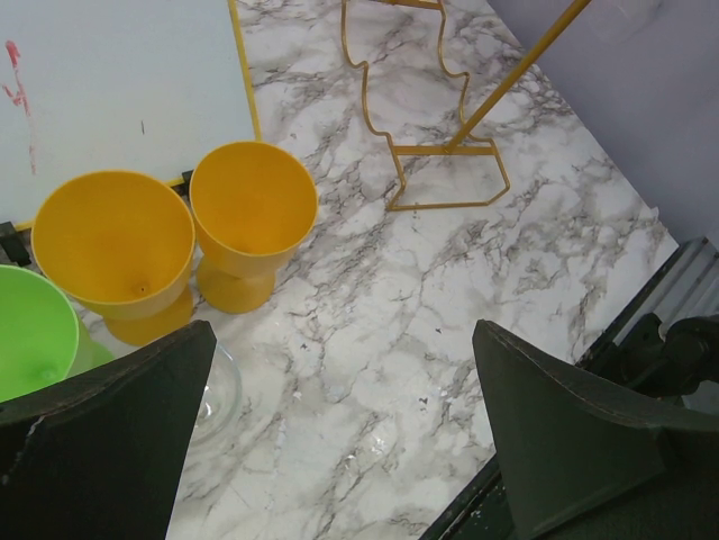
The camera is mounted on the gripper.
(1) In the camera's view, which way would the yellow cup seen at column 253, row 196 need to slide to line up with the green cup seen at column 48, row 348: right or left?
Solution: left
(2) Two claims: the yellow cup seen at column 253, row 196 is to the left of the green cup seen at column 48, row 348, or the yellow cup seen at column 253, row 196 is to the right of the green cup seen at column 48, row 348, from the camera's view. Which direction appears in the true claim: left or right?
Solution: right
